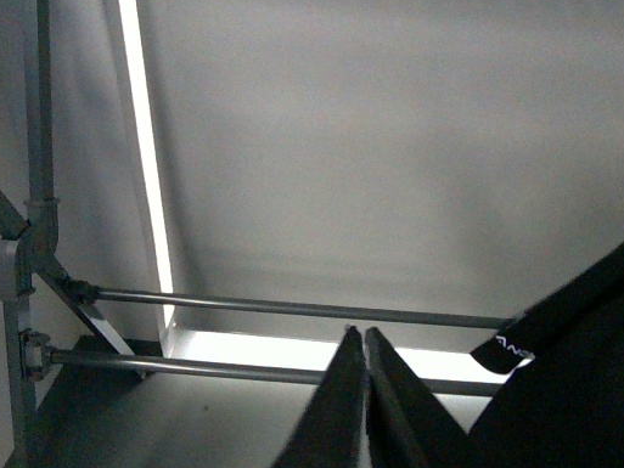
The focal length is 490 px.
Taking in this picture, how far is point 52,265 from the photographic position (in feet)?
3.054

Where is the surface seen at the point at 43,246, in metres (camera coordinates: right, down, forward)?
(-0.495, 0.023, 0.887)

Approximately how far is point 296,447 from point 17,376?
0.991 meters

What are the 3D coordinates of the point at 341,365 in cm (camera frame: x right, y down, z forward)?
(0.5, 2.3, 8.3)

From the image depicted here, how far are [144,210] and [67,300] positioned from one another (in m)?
0.319

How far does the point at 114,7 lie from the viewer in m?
1.001

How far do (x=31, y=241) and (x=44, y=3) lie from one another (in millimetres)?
397

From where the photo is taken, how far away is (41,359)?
86.4cm

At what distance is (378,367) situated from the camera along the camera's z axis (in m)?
0.083

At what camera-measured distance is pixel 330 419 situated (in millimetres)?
70

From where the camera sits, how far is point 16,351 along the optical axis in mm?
851

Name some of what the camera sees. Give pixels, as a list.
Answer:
- T-shirt [603,429]

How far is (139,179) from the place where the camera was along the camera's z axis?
120.5cm

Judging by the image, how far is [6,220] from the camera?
2.529 feet
